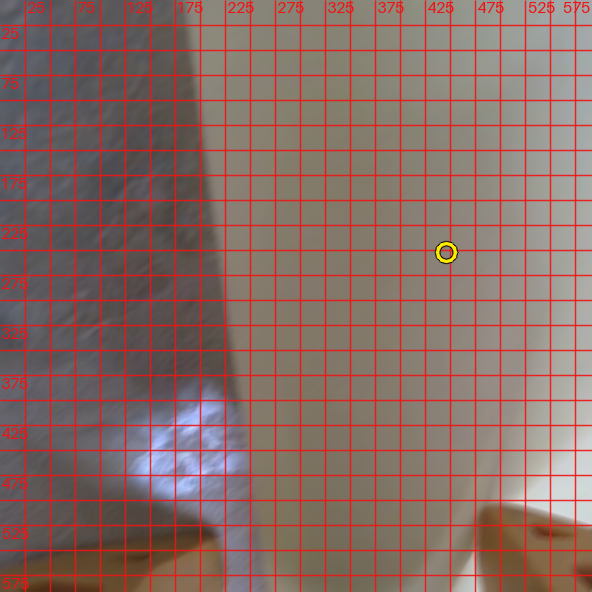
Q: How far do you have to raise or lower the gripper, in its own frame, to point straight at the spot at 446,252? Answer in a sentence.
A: Offset is 5.1 centimeters up.
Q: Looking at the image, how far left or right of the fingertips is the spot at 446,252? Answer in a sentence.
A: I'd say 1.4 centimeters to the right.
